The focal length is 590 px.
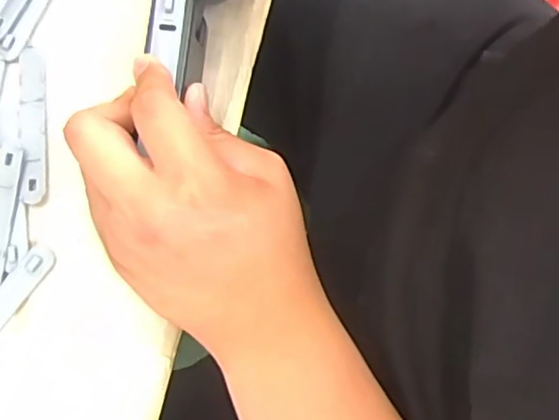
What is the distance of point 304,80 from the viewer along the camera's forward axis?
0.50m

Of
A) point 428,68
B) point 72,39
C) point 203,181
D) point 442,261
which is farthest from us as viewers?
point 428,68

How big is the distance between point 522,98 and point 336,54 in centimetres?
20.4

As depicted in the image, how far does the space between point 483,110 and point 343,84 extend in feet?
0.53

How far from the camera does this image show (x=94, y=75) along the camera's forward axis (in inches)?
13.44

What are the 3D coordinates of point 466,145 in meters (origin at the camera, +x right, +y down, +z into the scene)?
(0.108, -0.037, 0.340)

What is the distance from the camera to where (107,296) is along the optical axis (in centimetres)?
31.5

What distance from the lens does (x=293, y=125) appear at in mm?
488

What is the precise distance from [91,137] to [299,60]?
0.28m

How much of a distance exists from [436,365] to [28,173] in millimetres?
240

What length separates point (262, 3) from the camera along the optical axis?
1.133 ft

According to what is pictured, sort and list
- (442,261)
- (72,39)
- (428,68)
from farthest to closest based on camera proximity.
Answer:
1. (428,68)
2. (72,39)
3. (442,261)

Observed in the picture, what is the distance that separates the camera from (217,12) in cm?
34.5

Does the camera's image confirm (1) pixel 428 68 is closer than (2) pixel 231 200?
No

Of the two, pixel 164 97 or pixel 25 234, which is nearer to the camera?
pixel 164 97

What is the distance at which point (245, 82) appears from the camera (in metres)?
0.34

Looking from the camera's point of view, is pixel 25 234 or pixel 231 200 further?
pixel 25 234

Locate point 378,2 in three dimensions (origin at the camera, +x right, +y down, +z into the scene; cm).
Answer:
(8.4, -17.5, 49.7)

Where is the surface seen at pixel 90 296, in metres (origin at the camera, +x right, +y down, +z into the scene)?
(-0.101, 0.046, 0.315)

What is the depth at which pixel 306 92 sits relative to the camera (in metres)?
0.49

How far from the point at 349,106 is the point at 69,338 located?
0.955ft

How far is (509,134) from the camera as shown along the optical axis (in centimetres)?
32.1

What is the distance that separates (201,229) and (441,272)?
13.8 centimetres
